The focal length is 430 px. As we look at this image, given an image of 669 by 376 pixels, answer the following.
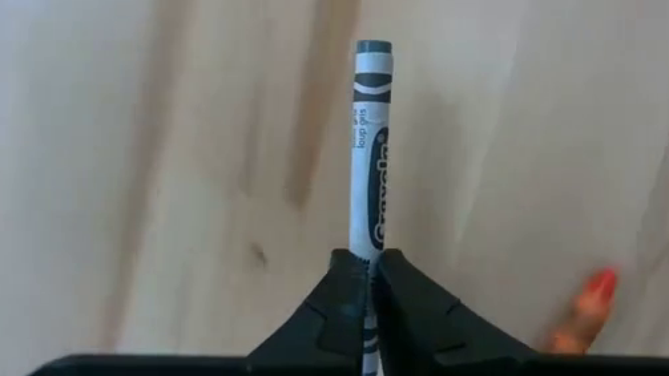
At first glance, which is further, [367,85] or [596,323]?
[596,323]

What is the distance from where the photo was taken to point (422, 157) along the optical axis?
11.1cm

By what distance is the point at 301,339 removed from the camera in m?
0.062

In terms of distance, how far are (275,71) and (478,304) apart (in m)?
0.081

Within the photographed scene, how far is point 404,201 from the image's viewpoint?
112mm

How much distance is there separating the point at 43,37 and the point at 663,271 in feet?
0.564

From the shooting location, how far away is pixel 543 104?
0.358ft

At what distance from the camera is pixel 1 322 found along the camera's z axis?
11.7cm

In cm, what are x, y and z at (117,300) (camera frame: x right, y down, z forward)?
(-5.9, 3.1, 11.6)

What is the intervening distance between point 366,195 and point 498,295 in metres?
0.049

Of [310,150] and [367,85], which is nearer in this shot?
[367,85]

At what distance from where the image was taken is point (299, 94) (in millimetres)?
110

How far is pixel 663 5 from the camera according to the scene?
0.349 feet

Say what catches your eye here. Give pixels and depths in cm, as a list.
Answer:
- grey crayon (370, 141): 9.2 cm
- red-orange crayon (581, 312): 11.2 cm

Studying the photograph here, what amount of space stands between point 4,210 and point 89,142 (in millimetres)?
31

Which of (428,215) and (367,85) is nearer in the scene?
(367,85)

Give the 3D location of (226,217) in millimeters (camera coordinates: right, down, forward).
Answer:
(-28, 8, 113)

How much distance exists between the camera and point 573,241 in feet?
0.368
